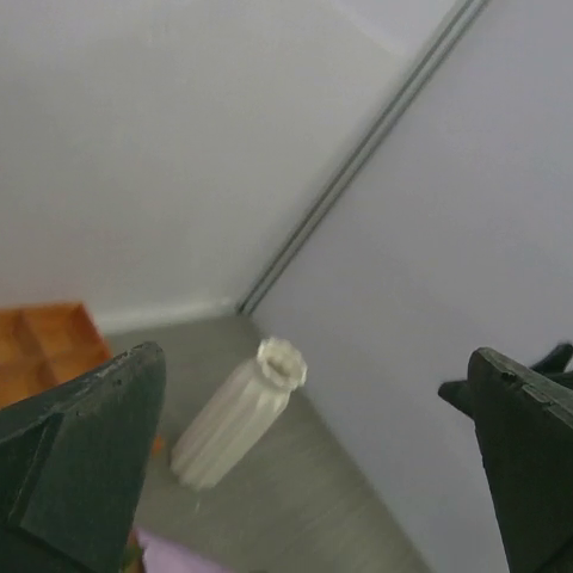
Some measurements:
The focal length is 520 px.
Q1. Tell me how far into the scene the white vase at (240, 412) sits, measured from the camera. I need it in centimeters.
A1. about 63.2 centimeters

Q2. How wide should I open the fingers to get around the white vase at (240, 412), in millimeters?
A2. about 77 millimeters

